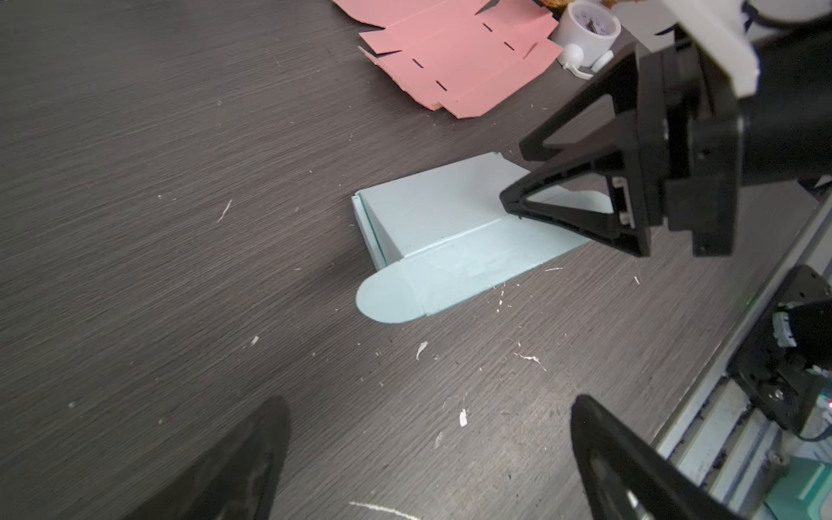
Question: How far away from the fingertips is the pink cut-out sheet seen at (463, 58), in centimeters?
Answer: 42.6 cm

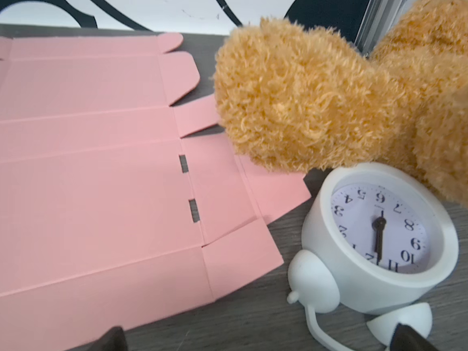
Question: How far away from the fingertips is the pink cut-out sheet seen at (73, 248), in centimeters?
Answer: 13.7 cm

